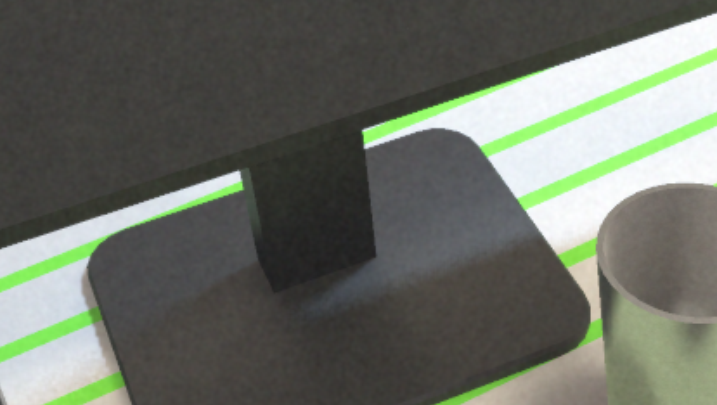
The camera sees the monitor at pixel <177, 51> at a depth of 0.503 m.
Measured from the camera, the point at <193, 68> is 0.511 m away.
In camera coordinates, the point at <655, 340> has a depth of 0.486 m.
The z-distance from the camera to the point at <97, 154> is 0.521 m.
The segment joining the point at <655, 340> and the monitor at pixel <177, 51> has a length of 0.217 m.
